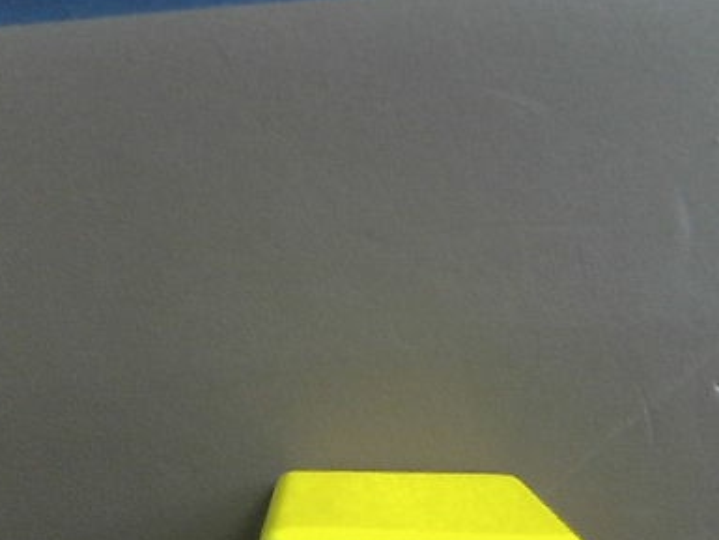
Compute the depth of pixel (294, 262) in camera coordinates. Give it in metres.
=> 0.182 metres
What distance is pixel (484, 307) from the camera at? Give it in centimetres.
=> 18.3 centimetres
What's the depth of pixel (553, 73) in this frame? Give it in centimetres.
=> 18.6 centimetres
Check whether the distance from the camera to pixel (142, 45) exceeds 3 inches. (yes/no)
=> Yes
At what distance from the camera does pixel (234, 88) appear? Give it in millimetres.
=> 183 millimetres
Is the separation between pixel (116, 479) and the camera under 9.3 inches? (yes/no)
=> Yes
